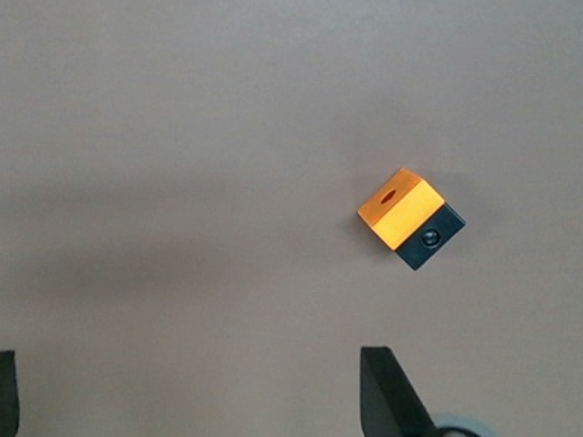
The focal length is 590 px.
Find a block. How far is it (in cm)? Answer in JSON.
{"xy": [407, 212], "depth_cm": 58.1}
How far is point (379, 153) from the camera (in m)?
0.65
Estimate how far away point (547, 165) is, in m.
0.65
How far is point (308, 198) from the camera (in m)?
0.66
